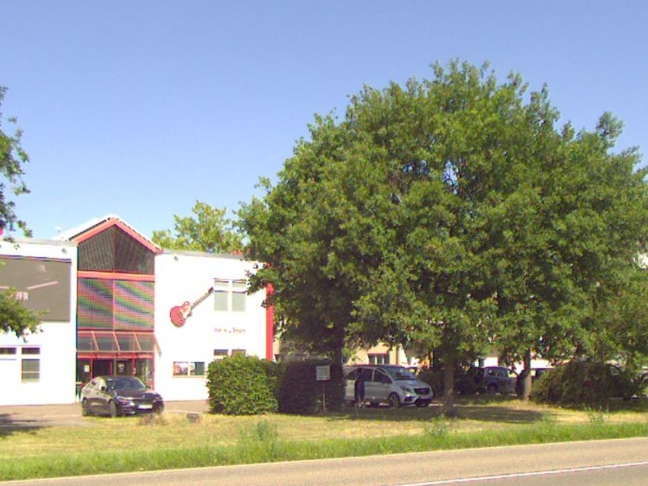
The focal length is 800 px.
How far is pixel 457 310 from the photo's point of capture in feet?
70.8

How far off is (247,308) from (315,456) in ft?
106

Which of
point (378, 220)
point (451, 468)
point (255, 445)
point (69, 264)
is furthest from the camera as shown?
point (69, 264)

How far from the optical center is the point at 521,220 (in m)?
22.6

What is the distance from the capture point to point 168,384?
40.5 m

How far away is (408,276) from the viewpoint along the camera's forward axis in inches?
1019

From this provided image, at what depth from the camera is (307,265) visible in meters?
25.6

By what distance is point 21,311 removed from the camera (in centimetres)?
2345

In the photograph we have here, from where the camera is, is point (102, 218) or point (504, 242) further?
point (102, 218)

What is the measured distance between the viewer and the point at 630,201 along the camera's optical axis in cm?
2275

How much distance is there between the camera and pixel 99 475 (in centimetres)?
965

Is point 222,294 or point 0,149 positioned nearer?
point 0,149

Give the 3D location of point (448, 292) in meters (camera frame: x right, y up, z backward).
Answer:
(3.56, -1.39, -23.15)

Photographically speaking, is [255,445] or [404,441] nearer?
[255,445]

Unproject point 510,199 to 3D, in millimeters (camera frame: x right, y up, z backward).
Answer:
(5046, 1100, -22323)

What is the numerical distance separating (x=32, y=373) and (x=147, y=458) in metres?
28.4

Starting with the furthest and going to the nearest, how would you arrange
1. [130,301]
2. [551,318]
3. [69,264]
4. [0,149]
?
[130,301]
[69,264]
[551,318]
[0,149]

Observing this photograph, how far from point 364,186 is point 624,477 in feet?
50.2

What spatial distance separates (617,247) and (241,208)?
45.2ft

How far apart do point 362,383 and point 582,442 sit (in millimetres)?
22243

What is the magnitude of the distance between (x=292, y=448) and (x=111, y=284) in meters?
30.1

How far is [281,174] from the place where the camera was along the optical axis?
103ft

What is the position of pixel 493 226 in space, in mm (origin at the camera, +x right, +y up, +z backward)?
(4742, 411, -23043)
